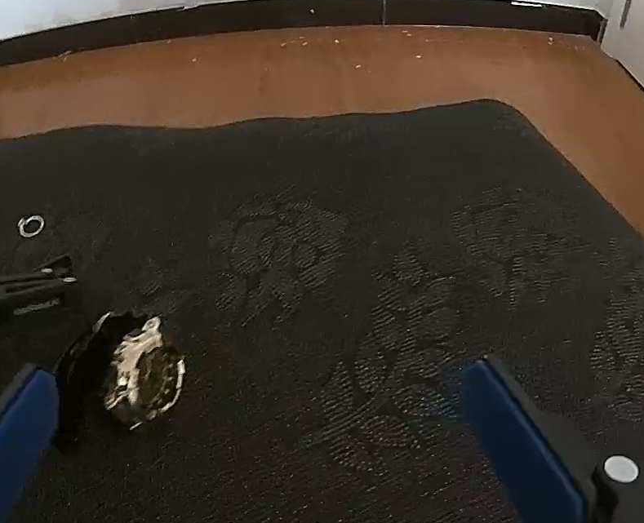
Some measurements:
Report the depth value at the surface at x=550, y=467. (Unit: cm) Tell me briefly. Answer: It's 7.6 centimeters away.
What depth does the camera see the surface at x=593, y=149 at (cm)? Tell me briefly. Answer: Approximately 111.4 centimeters.
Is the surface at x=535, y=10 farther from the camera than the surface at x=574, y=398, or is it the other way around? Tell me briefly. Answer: The surface at x=535, y=10 sits farther back.
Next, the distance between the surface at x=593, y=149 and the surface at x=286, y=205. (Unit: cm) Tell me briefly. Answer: They're about 107.7 centimeters apart.
